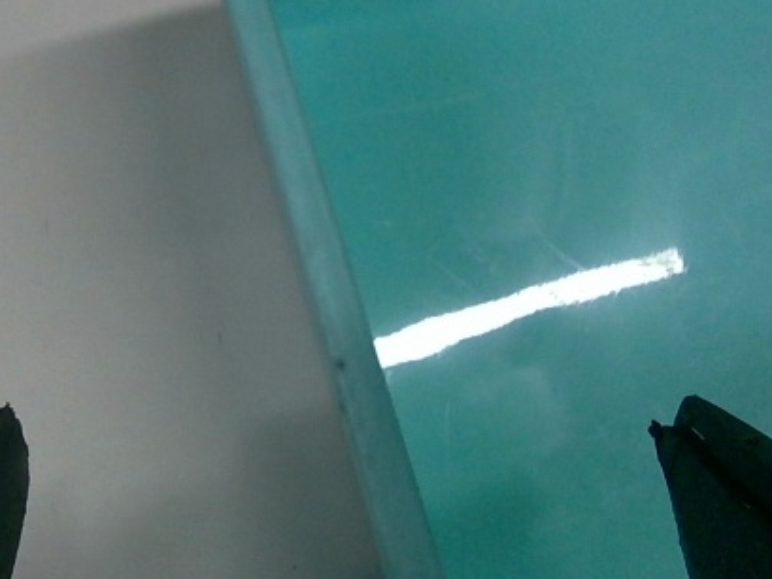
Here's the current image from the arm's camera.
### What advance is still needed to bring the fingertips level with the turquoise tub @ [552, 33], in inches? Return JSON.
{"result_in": 4.6}

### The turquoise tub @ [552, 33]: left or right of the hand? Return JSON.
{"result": "right"}

